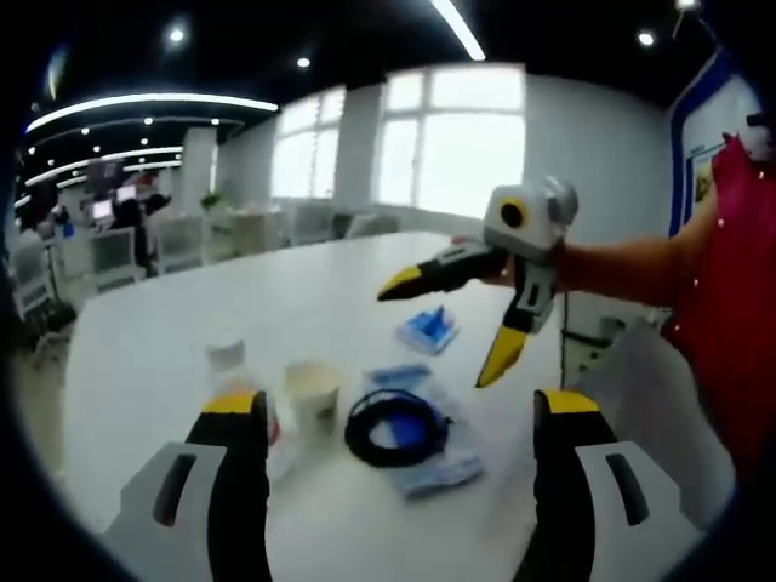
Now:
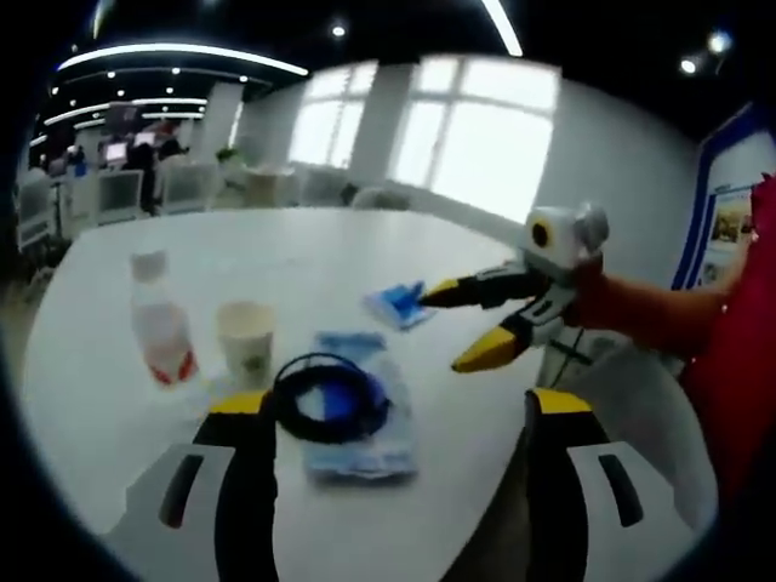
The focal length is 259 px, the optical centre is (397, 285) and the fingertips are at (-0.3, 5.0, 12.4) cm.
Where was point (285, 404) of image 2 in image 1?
[359, 440]
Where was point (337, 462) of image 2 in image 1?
[423, 478]
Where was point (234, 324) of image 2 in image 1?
[302, 385]
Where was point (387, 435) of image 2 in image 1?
[455, 447]
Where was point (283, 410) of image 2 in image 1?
[357, 445]
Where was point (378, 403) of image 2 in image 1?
[441, 422]
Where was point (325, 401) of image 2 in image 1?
[394, 431]
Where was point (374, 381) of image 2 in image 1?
[430, 404]
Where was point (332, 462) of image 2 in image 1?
[419, 480]
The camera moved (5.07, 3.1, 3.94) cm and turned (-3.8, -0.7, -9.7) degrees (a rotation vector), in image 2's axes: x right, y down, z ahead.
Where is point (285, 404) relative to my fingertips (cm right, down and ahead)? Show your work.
In image 1: (359, 440)
Lens distortion: too large to triangulate
Depth ≈ 22.8 cm
Right of the camera ≈ -11.6 cm
Down from the camera ≈ 12.2 cm
Offset = (right, down, depth) - fingertips = (-11.6, 12.2, 22.8) - (-0.3, 5.0, 12.4) = (-11.3, 7.2, 10.4) cm
Between the fingers? no
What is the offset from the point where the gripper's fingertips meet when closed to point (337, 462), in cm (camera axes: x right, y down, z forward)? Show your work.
In image 1: (423, 478)
Lens distortion: too large to triangulate
Depth ≈ 18.4 cm
Right of the camera ≈ -5.3 cm
Down from the camera ≈ 15.6 cm
Offset = (right, down, depth) - fingertips = (-5.3, 15.6, 18.4) - (-0.3, 5.0, 12.4) = (-5.0, 10.6, 6.0) cm
Between the fingers? no
